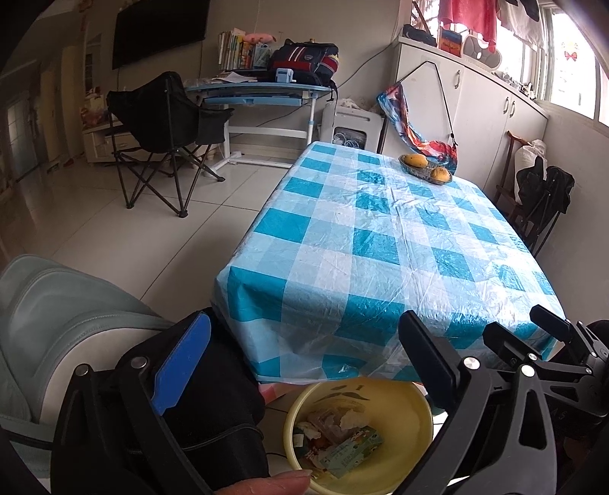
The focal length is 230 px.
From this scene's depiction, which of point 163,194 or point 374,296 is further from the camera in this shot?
point 163,194

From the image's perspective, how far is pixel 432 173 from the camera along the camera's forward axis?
1.519 ft

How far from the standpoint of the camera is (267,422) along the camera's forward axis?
413 millimetres

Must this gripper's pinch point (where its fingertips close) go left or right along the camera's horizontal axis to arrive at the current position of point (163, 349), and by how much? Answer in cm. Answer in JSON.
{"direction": "left", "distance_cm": 5.2}

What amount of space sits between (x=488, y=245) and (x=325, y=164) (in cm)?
34.1

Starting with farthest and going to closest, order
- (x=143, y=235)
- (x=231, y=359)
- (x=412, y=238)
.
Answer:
(x=143, y=235), (x=412, y=238), (x=231, y=359)

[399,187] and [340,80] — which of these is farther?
[340,80]

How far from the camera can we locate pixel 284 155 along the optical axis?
62.56 inches

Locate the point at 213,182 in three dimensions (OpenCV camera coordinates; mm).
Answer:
(-524, -379, 1274)

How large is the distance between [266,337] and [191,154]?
1345mm

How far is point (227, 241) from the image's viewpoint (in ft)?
2.969

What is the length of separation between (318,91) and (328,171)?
3.017ft

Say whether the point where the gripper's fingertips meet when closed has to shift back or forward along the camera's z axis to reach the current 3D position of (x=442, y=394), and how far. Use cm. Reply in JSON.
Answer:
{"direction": "back", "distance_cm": 7.0}

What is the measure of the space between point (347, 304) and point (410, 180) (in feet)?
1.228

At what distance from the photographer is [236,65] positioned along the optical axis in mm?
1127

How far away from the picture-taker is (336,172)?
42.5 centimetres

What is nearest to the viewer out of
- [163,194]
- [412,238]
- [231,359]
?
[231,359]

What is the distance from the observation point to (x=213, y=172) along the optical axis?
1269 millimetres

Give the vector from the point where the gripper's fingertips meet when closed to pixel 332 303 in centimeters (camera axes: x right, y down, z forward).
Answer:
(2.5, 1.3, 6.6)

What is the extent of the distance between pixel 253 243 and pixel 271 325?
0.085 m

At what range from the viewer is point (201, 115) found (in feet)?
2.695

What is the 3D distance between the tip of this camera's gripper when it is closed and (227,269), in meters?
0.107

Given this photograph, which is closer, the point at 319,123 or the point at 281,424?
the point at 281,424

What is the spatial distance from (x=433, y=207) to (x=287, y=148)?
137.7 cm

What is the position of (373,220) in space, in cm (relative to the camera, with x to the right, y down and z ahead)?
(9.5, -3.6, 30.4)

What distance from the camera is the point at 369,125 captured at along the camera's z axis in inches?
46.66

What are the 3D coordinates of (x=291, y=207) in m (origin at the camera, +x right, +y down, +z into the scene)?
(-0.015, -0.052, 0.304)
